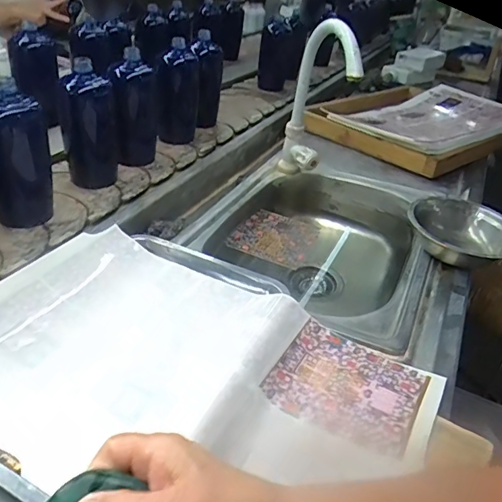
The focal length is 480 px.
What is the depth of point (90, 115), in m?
0.72
